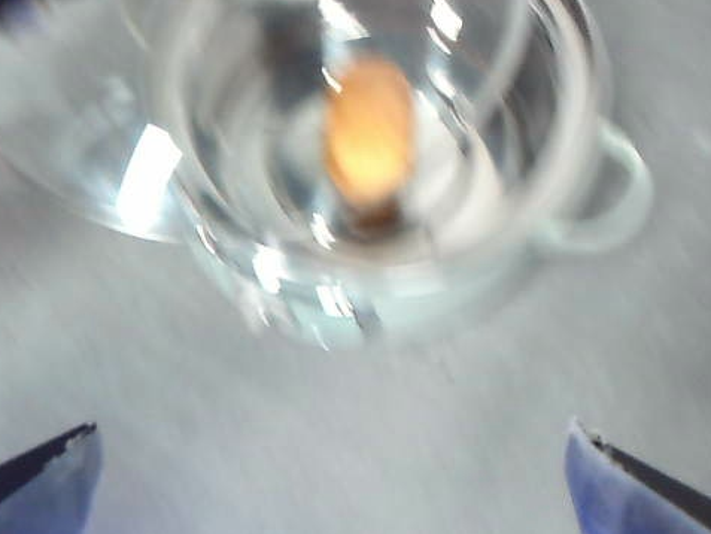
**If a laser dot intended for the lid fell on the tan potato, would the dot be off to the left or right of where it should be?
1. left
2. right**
2

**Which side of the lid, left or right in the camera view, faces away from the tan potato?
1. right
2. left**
2

